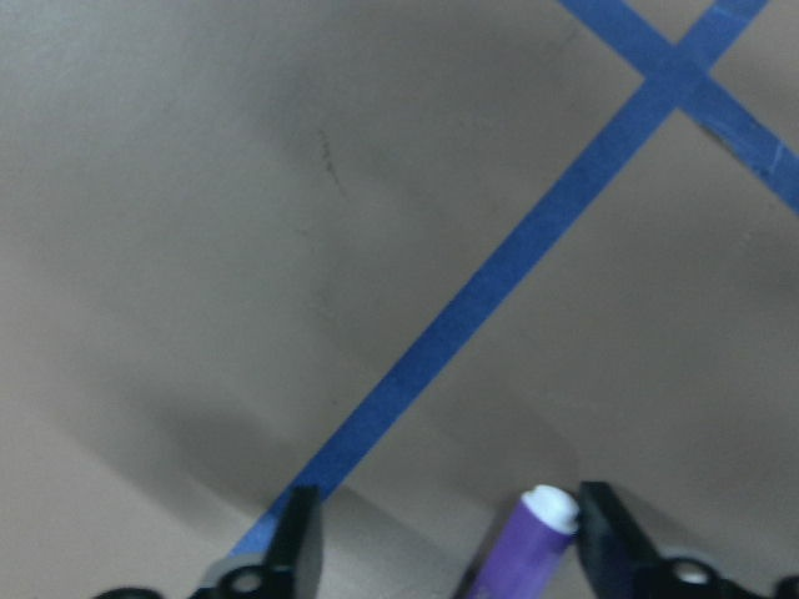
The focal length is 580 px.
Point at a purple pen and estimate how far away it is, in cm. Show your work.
Location: (519, 564)
Opposite edges: (500, 536), (556, 568)
Size in pixels = √((556 − 500)² + (568 − 536)²) = 64 px
Physical size ≈ 1.5 cm
Distance = focal length × physical size / size in pixels = 580 × 1.5 / 64 = 13.6 cm
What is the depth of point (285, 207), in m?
0.14
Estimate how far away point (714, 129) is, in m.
0.14
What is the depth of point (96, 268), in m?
0.15
